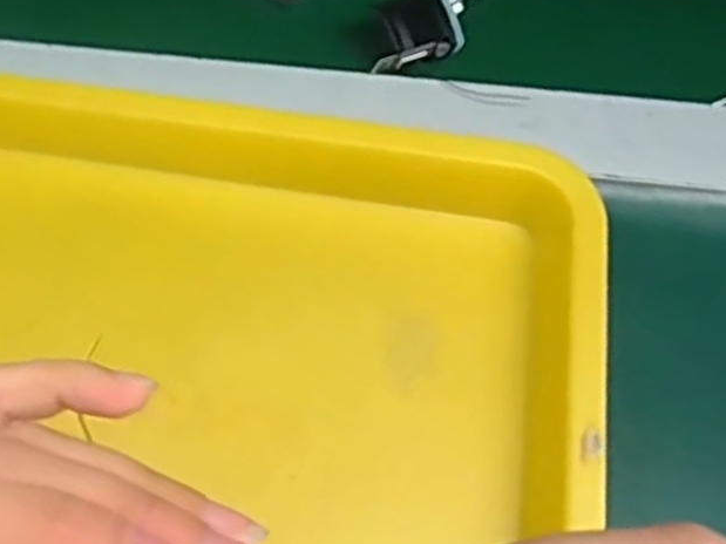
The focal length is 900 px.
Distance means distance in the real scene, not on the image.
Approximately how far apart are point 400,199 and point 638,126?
0.124m

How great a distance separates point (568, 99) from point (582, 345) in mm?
145

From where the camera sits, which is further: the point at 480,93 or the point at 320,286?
the point at 480,93

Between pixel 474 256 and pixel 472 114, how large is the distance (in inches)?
3.37

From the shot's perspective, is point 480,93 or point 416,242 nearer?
point 416,242

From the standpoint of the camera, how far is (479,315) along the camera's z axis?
15.44 inches

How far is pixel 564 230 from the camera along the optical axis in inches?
15.02

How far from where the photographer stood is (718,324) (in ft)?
1.319

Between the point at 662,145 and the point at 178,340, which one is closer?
the point at 178,340

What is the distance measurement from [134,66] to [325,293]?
0.524 feet

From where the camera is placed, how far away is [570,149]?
17.00 inches

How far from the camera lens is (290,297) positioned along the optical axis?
0.400 meters

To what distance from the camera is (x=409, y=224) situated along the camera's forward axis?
0.407 meters

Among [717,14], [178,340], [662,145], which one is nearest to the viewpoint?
[178,340]

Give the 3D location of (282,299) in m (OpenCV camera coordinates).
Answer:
(-0.036, 0.012, 0.399)

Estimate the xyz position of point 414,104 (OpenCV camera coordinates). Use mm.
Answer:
(25, -83, 452)

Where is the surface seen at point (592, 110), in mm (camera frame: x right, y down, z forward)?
(110, -78, 446)

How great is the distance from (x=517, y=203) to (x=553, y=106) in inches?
2.93

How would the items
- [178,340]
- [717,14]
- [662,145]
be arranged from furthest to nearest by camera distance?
[717,14], [662,145], [178,340]

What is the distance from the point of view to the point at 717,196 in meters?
0.426

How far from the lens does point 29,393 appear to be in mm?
177

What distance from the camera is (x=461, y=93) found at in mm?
452

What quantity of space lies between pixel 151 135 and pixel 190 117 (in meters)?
0.020
